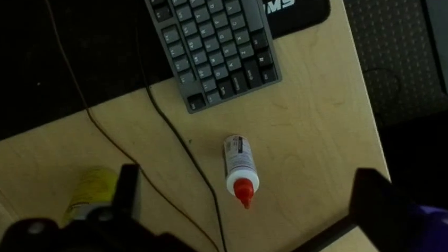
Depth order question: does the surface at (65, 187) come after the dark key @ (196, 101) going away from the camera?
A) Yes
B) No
A) Yes
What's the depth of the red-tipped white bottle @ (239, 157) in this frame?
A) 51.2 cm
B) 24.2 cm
A) 51.2 cm
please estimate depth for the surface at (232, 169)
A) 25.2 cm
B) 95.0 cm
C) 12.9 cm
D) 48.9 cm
D) 48.9 cm
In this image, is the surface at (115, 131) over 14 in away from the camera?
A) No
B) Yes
B) Yes
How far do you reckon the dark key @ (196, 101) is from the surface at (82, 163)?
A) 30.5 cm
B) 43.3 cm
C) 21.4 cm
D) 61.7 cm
C) 21.4 cm
